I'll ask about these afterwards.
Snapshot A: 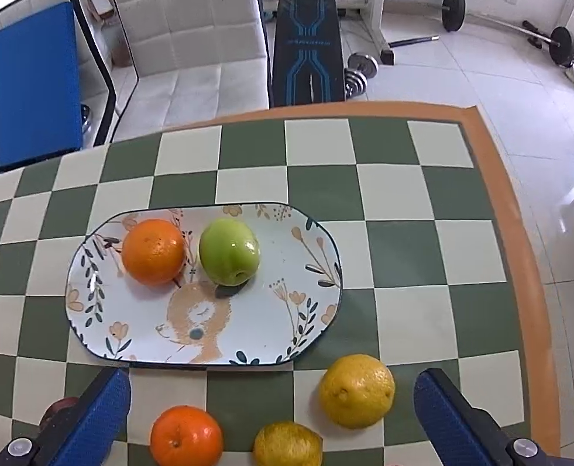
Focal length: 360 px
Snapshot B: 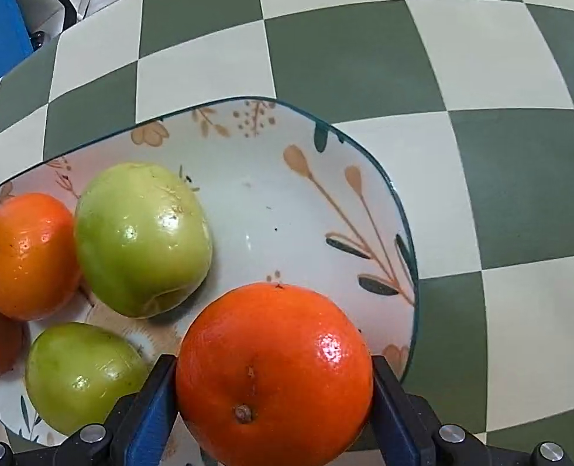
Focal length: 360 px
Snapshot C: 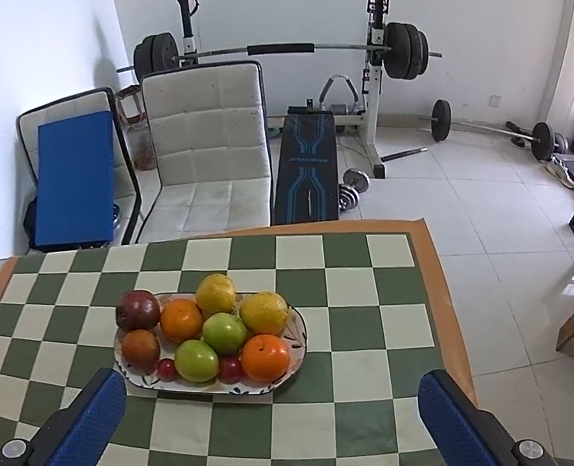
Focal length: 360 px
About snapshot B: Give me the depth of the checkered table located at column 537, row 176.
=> That's 14.0 centimetres.
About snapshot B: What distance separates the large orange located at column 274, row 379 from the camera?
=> Roughly 8.6 centimetres.
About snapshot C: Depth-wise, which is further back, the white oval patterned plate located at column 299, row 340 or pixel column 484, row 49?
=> I'd go with pixel column 484, row 49.
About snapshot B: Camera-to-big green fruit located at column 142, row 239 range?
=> It's 11.3 centimetres away.
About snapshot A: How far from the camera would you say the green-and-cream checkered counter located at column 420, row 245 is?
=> That's 36.1 centimetres.
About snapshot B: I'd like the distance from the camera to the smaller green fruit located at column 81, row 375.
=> The depth is 11.6 centimetres.
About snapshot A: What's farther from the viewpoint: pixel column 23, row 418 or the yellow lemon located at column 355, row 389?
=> I think pixel column 23, row 418.
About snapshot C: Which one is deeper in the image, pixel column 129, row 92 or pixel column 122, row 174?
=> Pixel column 129, row 92, by depth.
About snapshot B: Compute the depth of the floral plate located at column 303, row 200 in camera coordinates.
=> Looks like 14.8 centimetres.
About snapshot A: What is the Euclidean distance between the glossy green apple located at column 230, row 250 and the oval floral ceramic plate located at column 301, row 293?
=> Just about 7.9 centimetres.
